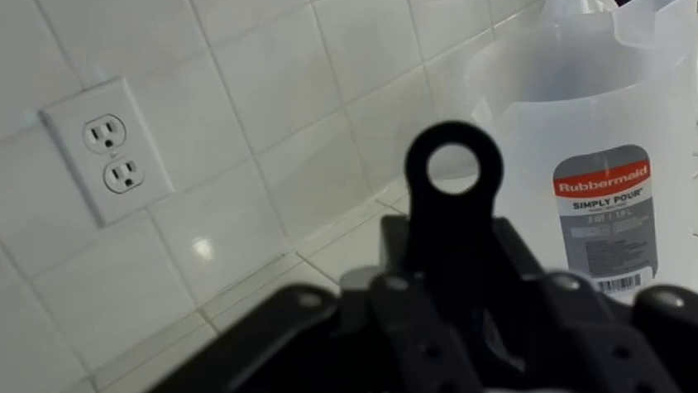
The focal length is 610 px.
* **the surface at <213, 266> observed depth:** 60 cm
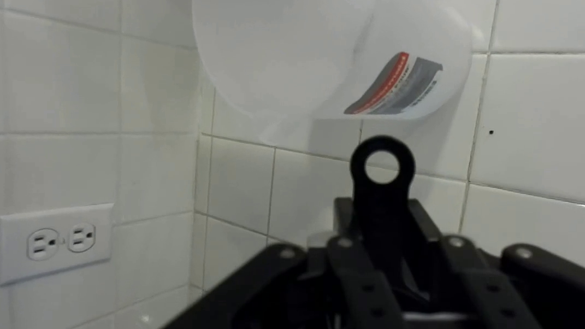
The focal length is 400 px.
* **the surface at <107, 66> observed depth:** 46 cm
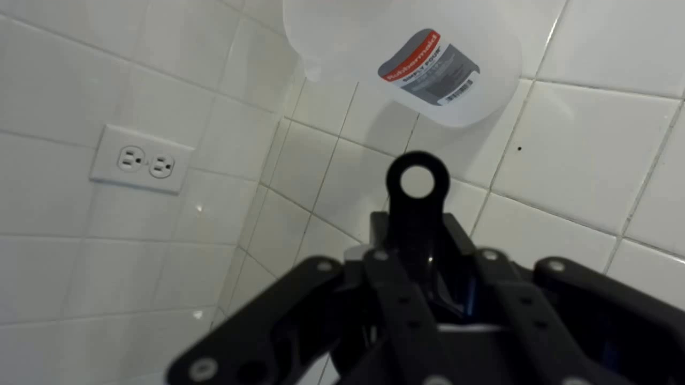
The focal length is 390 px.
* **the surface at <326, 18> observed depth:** 27 cm
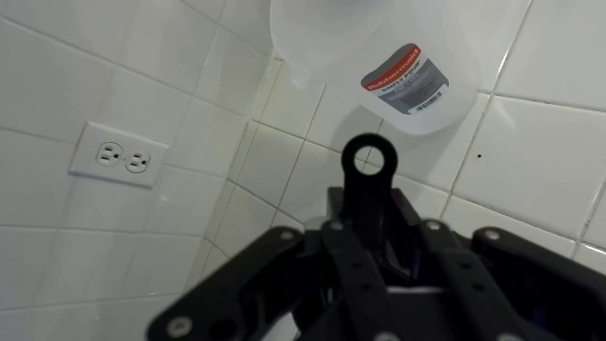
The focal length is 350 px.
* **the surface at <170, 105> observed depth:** 50 cm
